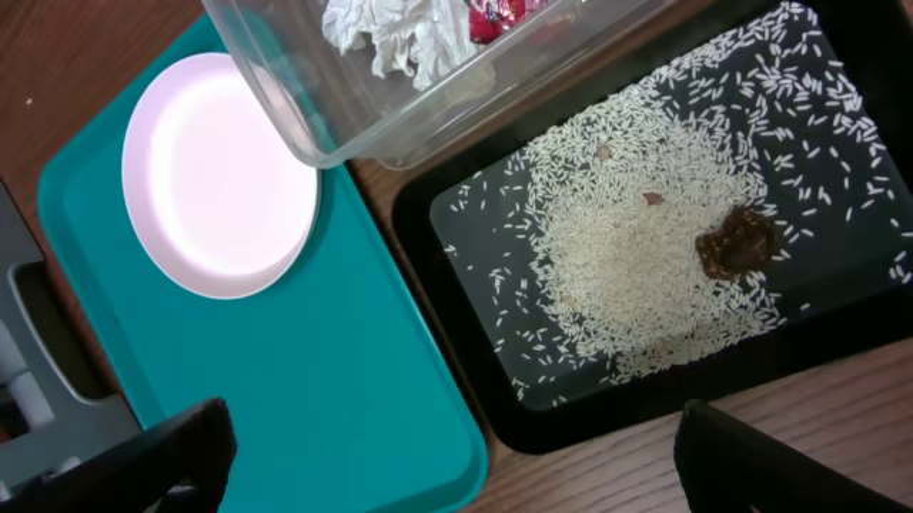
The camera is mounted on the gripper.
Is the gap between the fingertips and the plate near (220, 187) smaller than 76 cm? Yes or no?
Yes
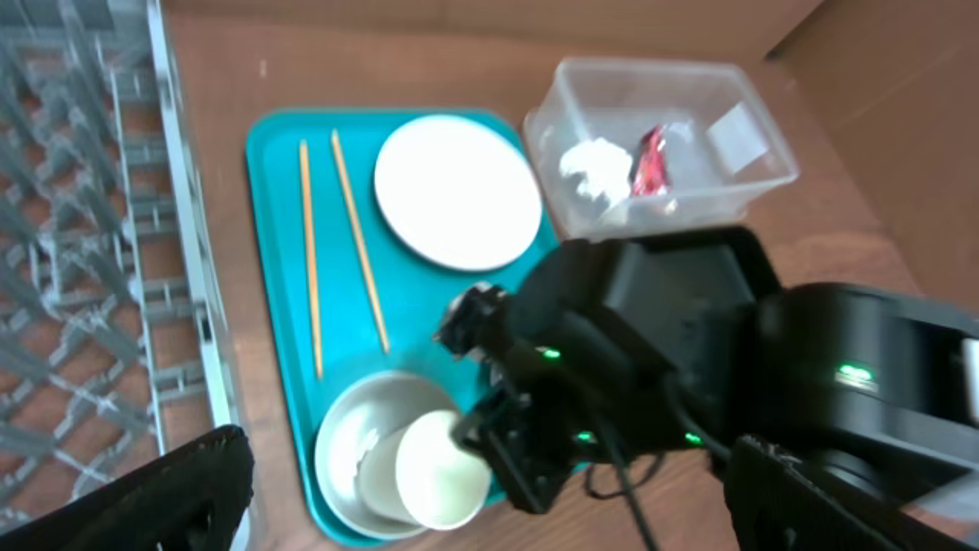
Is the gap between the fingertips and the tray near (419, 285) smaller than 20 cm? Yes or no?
No
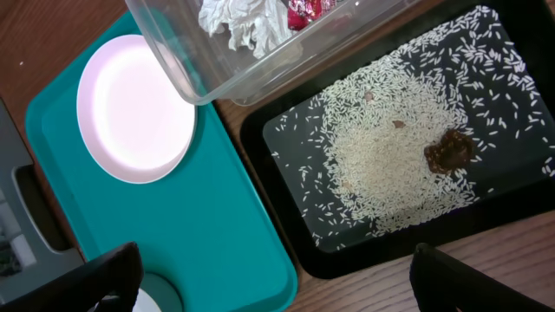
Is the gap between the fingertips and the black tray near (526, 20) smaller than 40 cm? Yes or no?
Yes
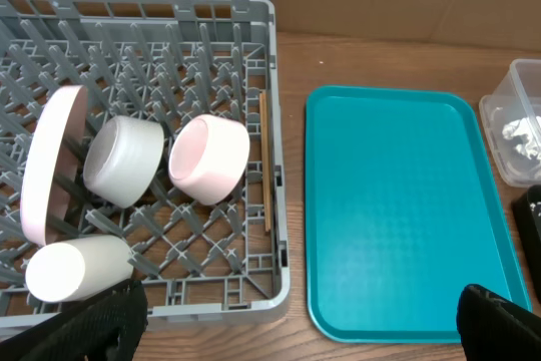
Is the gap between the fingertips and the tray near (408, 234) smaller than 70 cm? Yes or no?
Yes
